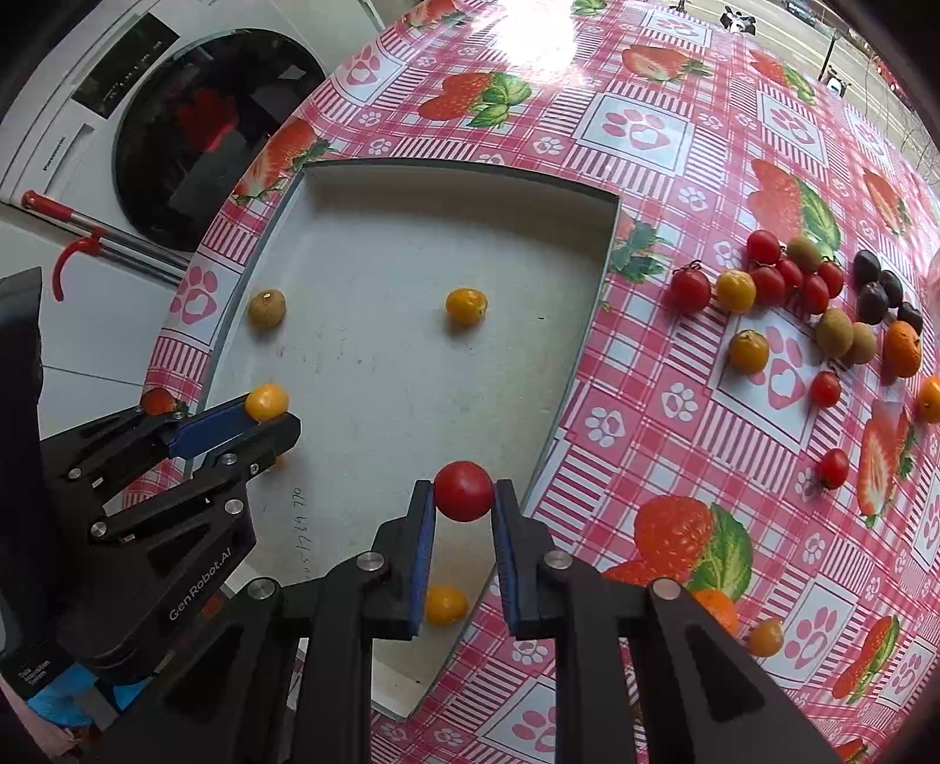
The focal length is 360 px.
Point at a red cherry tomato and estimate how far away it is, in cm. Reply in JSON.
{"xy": [462, 483], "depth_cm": 11.2}
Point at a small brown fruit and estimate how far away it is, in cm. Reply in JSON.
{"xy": [269, 306], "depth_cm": 20.6}
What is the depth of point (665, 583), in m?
0.064
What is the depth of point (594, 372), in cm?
17.0
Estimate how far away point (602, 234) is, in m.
0.167
